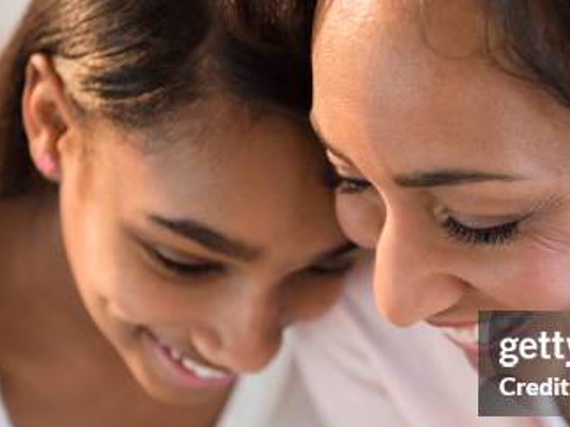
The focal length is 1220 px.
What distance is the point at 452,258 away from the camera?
0.68 metres

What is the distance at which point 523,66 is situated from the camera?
1.94 feet

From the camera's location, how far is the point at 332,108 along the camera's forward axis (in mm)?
644

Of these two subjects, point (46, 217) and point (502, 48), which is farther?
point (46, 217)

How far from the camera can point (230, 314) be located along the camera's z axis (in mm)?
820

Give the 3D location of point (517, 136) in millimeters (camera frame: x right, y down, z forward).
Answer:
(117, -39, 611)

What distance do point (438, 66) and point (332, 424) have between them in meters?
0.47

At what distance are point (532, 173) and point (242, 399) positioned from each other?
45 cm

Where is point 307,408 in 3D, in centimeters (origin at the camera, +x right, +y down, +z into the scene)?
(2, 17, 106)

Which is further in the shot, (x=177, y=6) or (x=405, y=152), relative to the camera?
(x=177, y=6)

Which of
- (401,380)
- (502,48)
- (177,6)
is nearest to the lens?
(502,48)

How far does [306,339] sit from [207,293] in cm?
18

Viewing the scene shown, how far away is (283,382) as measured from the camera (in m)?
1.02

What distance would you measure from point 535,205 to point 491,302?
93mm

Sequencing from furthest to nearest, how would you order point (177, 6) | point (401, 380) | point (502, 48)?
1. point (401, 380)
2. point (177, 6)
3. point (502, 48)

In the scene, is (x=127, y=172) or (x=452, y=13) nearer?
(x=452, y=13)

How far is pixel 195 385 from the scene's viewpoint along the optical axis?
90 centimetres

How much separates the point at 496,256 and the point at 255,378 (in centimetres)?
37

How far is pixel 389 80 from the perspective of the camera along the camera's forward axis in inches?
24.1

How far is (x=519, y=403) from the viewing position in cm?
85

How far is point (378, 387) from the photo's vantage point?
3.15ft

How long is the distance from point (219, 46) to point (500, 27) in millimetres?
211

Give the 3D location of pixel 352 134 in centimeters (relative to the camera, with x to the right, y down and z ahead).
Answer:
(4, -4, 64)
